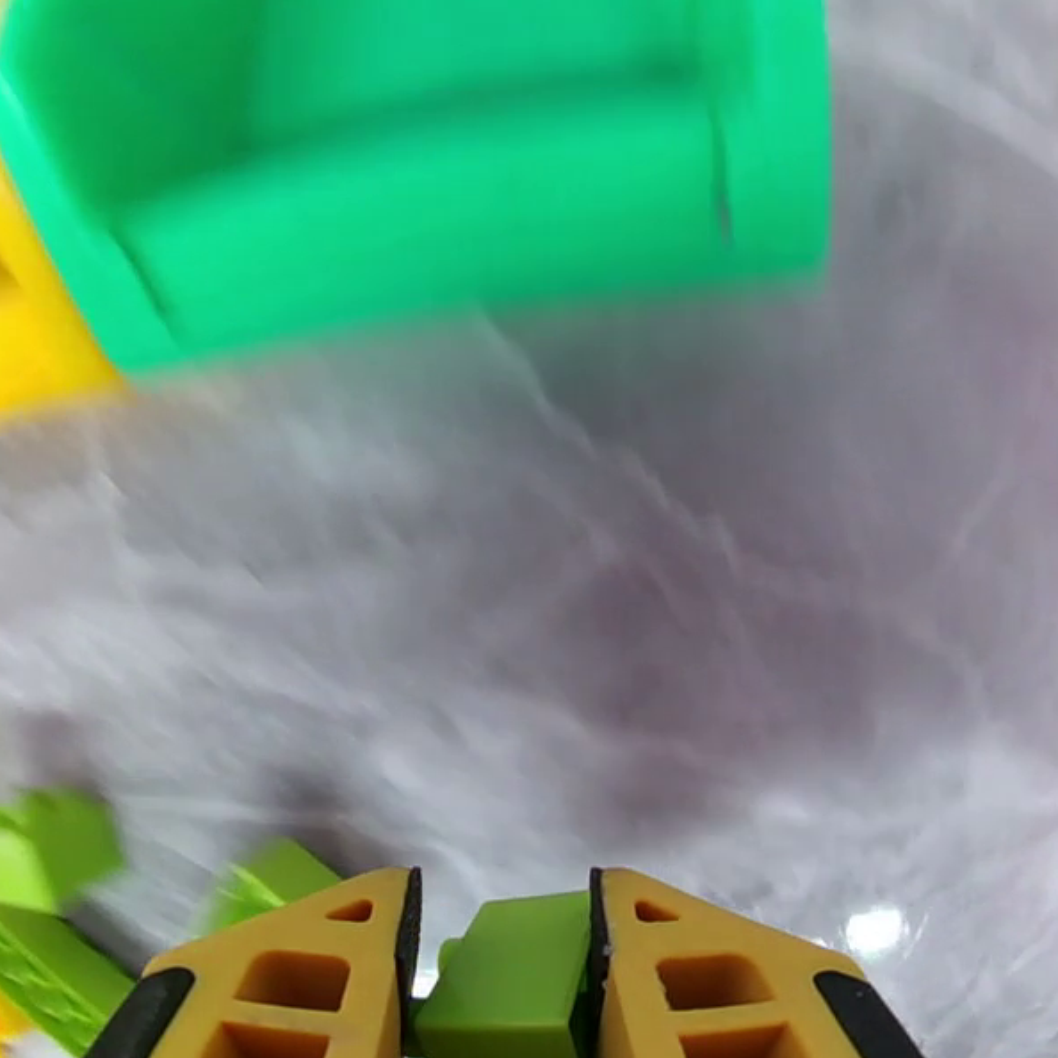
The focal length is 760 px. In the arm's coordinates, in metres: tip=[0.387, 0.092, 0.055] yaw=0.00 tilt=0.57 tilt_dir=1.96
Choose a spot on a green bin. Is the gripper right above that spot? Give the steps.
Green bin: pixel (765, 141)
Where the gripper would land: (515, 901)
Offset right in the picture ≈ 0.036 m
Offset up in the picture ≈ 0.099 m
Picture right, in the arm's axes = (cos(yaw), sin(yaw)) = (cos(0.00), sin(0.00)) = (1.000, 0.000)
Picture up, in the arm's axes = (-sin(yaw), cos(yaw)) = (0.000, 1.000)
Move = offset right × picture right + offset up × picture up = 0.036 × (1.000, 0.000) + 0.099 × (0.000, 1.000) = (0.036, 0.099) m
Goal = tip + move = (0.387, 0.092) + (0.036, 0.099) = (0.423, 0.191) m
Distance to move = √(0.036² + 0.099²) = 0.105 m
Lined up (within 0.02 m)? 0.105 ≥ 0.02, so no
